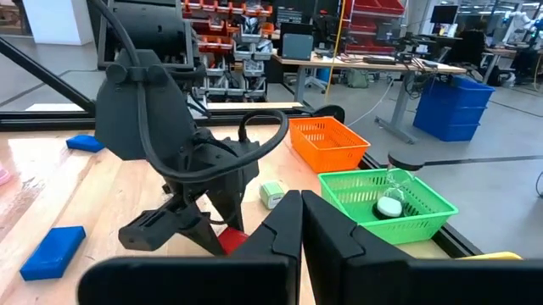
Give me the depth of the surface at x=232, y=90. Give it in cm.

Close to 228.6 centimeters.

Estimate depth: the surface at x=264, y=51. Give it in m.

It's about 2.156 meters away.

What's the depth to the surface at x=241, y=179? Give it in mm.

About 262 millimeters.

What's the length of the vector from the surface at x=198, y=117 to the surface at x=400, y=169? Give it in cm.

It's about 47.4 centimeters.

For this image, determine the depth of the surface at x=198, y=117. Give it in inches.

Approximately 26.4 inches.

